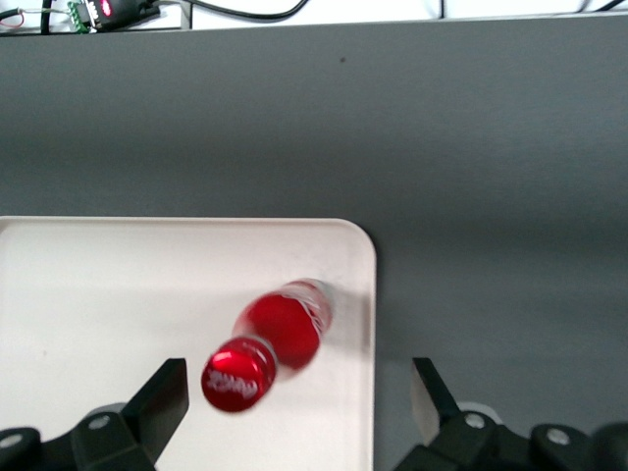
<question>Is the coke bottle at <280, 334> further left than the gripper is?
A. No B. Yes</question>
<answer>B</answer>
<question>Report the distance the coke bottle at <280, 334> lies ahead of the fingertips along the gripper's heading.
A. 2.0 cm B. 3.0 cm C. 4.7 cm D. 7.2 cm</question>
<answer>C</answer>
